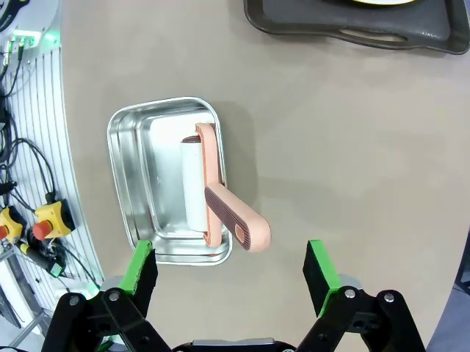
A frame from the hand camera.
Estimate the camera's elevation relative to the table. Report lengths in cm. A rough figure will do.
About 30 centimeters.
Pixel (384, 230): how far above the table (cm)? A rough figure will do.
About 0 centimeters.
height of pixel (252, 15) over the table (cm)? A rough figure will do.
About 3 centimeters.
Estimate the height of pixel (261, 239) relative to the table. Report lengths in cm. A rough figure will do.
About 15 centimeters.
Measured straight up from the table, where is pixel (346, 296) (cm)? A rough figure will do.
About 22 centimeters.
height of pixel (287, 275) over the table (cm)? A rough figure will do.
About 0 centimeters.
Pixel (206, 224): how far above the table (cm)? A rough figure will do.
About 5 centimeters.
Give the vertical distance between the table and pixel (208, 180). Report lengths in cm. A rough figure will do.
About 6 centimeters.
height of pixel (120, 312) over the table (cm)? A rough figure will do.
About 24 centimeters.
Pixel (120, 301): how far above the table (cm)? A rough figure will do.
About 24 centimeters.
